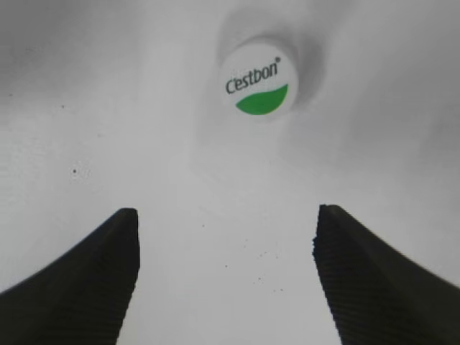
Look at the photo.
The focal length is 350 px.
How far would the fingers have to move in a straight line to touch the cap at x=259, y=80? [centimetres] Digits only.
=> 5.7
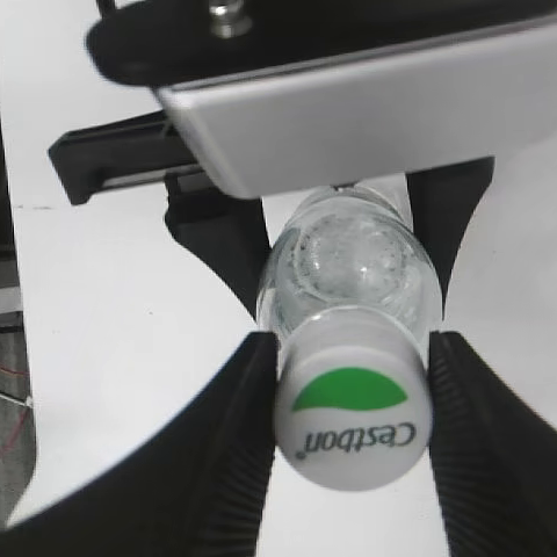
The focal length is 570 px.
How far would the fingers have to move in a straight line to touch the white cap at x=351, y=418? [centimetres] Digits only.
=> 1.7
